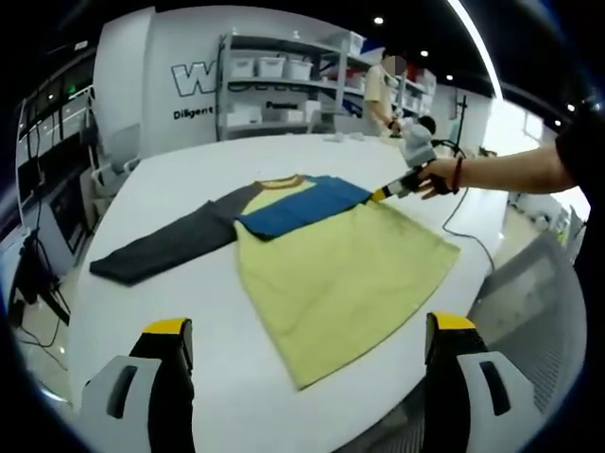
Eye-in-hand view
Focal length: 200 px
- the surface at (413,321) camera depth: 20.4 centimeters
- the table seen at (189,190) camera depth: 45.5 centimeters
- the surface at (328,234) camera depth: 34.1 centimeters
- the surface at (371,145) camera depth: 112.4 centimeters
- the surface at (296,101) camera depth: 263.3 centimeters
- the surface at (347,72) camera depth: 259.8 centimeters
